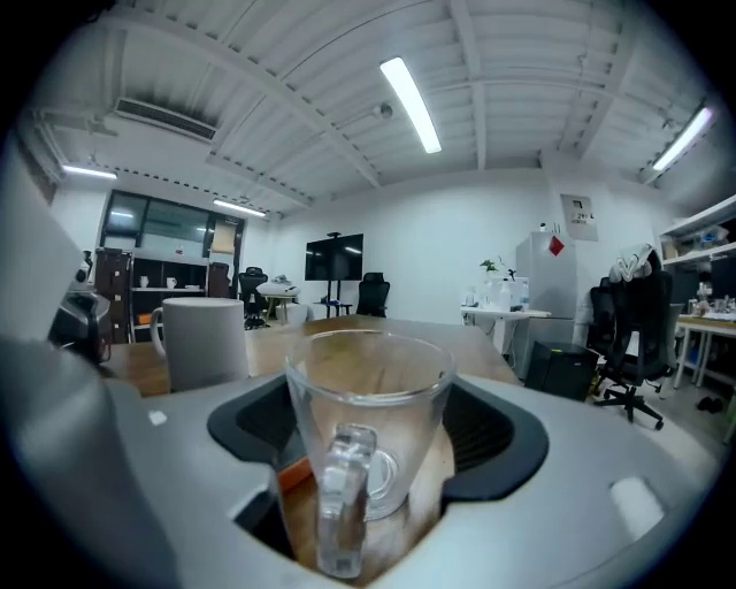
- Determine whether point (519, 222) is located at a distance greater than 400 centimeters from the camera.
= no
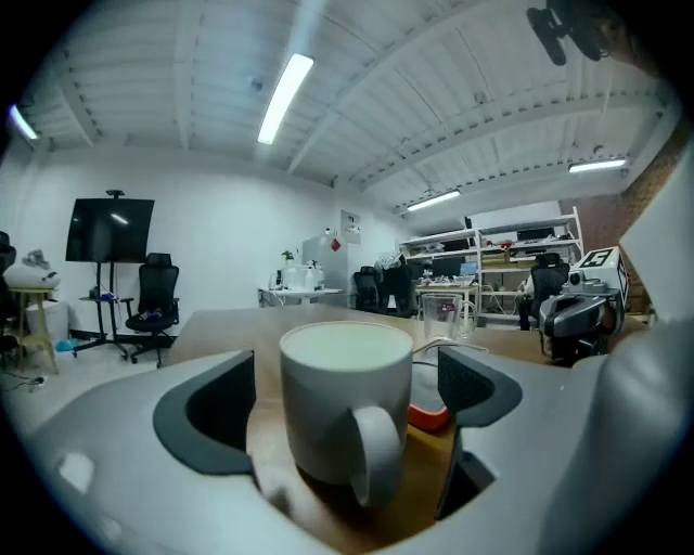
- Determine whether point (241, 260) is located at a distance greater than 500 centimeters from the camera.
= no
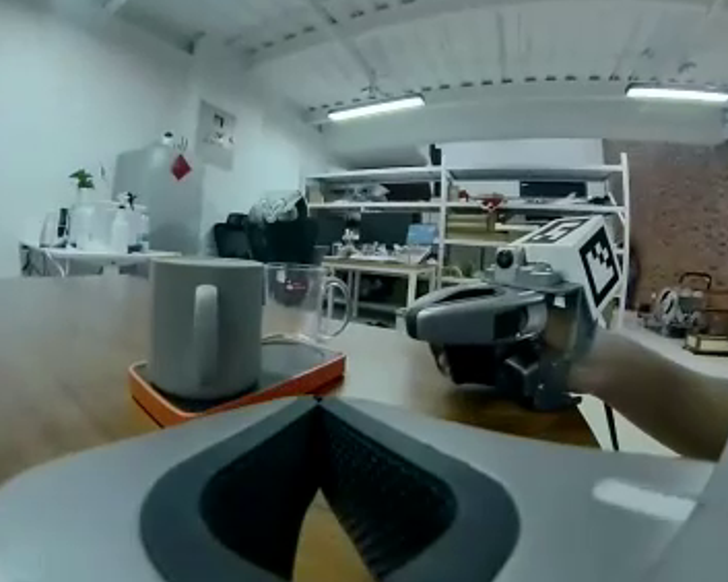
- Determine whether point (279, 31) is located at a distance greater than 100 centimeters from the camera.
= yes
